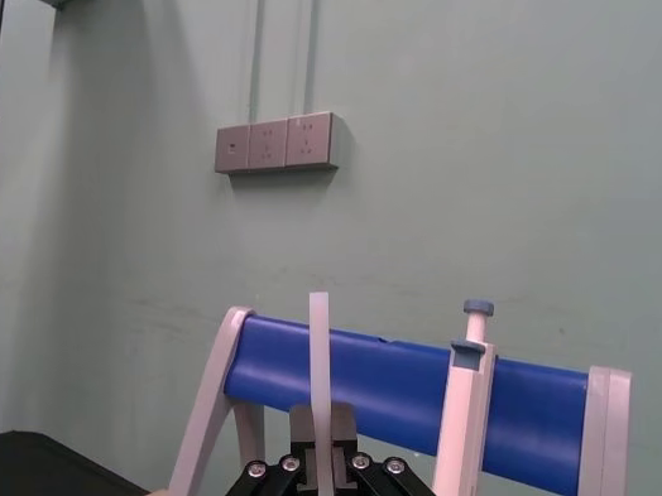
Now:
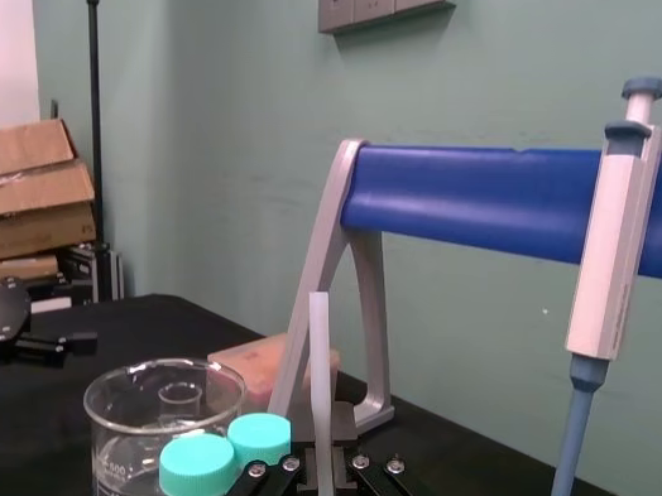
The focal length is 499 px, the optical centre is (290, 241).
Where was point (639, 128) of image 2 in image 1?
[476, 346]
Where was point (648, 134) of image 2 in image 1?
[483, 351]
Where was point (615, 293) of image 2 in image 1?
[464, 494]
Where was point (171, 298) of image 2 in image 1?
[34, 436]
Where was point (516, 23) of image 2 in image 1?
[387, 190]
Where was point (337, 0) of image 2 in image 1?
[234, 146]
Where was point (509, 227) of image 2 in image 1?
[378, 414]
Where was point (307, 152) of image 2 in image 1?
[196, 281]
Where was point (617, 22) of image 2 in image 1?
[465, 202]
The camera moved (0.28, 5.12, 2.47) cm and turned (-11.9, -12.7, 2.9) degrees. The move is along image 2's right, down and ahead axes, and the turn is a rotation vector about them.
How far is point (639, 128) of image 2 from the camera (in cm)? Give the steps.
Same point in image 1: (476, 346)
Lens distortion: small
Without the rotation = (476, 346) rotated by (11.9, 12.7, -2.9) degrees = (613, 233)
Parallax in y = 233 - 128 = 105 px
Pixels from centre = 233 - 241 = -8 px
Depth = (focal length · move down - pixels from centre · move ahead) / parallax = (499 · 5.12 - (-8) · 2.47) / 105 = (2554.88 - (-19.76)) / 105 = 2574.64 / 105 = 24.5 cm
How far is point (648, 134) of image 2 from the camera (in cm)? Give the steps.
Same point in image 1: (483, 351)
Lens distortion: small
Without the rotation = (483, 351) rotated by (11.9, 12.7, -2.9) degrees = (622, 238)
Parallax in y = 238 - 134 = 104 px
Pixels from centre = 238 - 241 = -3 px
Depth = (focal length · move down - pixels from centre · move ahead) / parallax = (499 · 5.12 - (-3) · 2.47) / 104 = (2554.88 - (-7.41)) / 104 = 2562.29 / 104 = 24.6 cm
